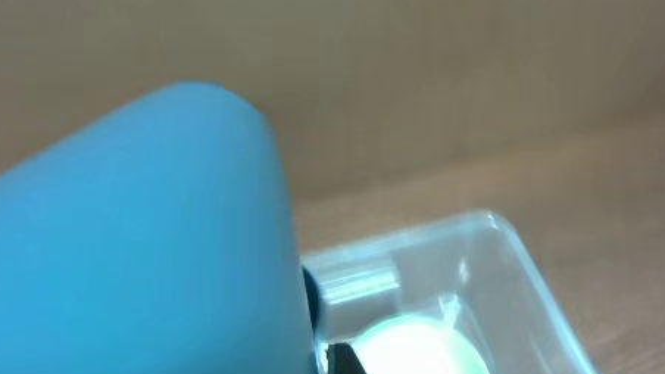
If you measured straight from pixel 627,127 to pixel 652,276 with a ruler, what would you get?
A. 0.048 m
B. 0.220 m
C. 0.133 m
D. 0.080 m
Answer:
B. 0.220 m
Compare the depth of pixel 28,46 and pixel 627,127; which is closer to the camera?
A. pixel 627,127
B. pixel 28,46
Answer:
B. pixel 28,46
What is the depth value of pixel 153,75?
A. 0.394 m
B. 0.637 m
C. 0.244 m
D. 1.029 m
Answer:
A. 0.394 m
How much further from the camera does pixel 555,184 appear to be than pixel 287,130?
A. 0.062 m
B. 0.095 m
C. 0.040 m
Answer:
B. 0.095 m
